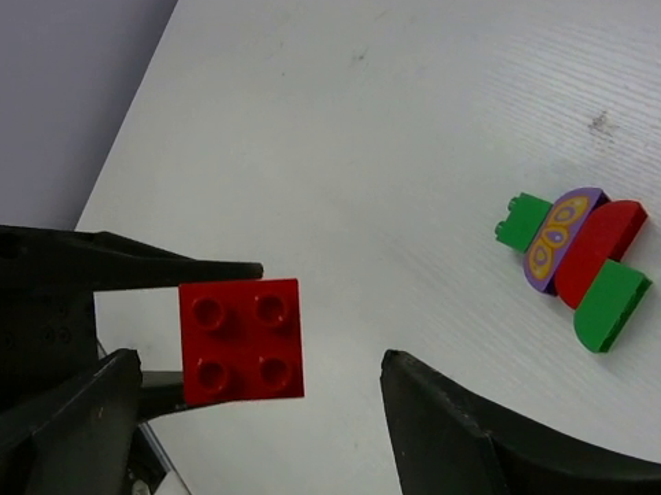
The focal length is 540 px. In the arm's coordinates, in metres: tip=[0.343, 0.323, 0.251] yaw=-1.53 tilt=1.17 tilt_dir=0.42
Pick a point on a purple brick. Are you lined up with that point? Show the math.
Purple brick: at (569, 211)
Going straight down, the gripper lands at: (258, 360)
Offset right in the picture ≈ 0.038 m
Offset up in the picture ≈ 0.084 m
Picture right, in the arm's axes = (cos(yaw), sin(yaw)) = (cos(-1.53), sin(-1.53)) = (0.041, -0.999)
Picture up, in the arm's axes = (-sin(yaw), cos(yaw)) = (0.999, 0.041)
Move = offset right × picture right + offset up × picture up = 0.038 × (0.041, -0.999) + 0.084 × (0.999, 0.041) = (0.085, -0.035) m
Goal = tip + move = (0.343, 0.323) + (0.085, -0.035) = (0.428, 0.288) m
Distance to move = √(0.085² + (-0.035)²) = 0.092 m
Lined up (within 0.02 m)? 0.092 ≥ 0.02, so no
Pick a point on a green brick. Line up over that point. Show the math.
Green brick: at (617, 287)
Going straight down, the gripper lands at: (258, 360)
Offset right in the picture ≈ 0.057 m
Offset up in the picture ≈ 0.040 m
Picture right, in the arm's axes = (cos(yaw), sin(yaw)) = (cos(-1.53), sin(-1.53)) = (0.041, -0.999)
Picture up, in the arm's axes = (-sin(yaw), cos(yaw)) = (0.999, 0.041)
Move = offset right × picture right + offset up × picture up = 0.057 × (0.041, -0.999) + 0.040 × (0.999, 0.041) = (0.042, -0.055) m
Goal = tip + move = (0.343, 0.323) + (0.042, -0.055) = (0.385, 0.268) m
Distance to move = √(0.042² + (-0.055)²) = 0.069 m
Lined up already (within 0.02 m)? 0.069 ≥ 0.02, so no
